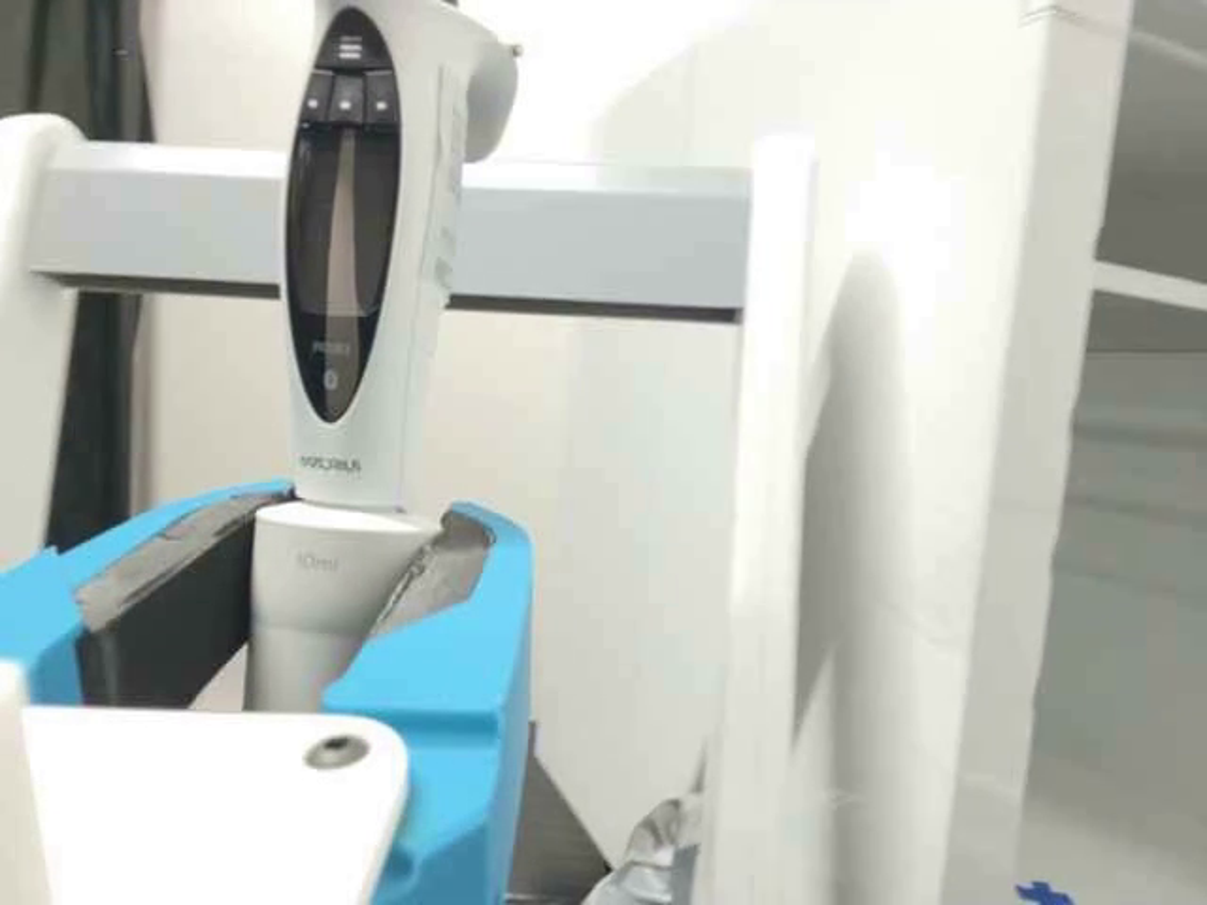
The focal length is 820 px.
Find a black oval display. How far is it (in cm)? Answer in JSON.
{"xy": [346, 164], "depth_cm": 11.1}
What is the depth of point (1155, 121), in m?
0.348
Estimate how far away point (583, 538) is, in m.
0.518
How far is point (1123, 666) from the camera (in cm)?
50.2
